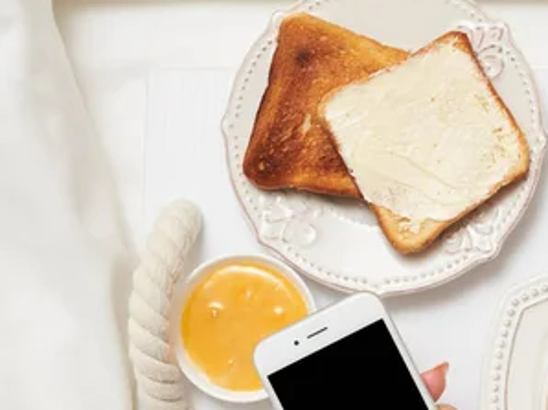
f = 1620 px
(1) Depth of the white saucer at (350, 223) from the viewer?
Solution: Depth: 0.891m.
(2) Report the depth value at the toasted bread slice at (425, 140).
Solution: About 0.882m from the camera.
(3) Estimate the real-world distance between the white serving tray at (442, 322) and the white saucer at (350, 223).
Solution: Close to 0.075m.
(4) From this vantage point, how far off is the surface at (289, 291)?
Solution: Its depth is about 0.884m.
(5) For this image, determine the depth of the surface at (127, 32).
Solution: Looks like 0.932m.
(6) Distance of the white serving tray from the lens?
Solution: It's roughly 0.897m from the lens.
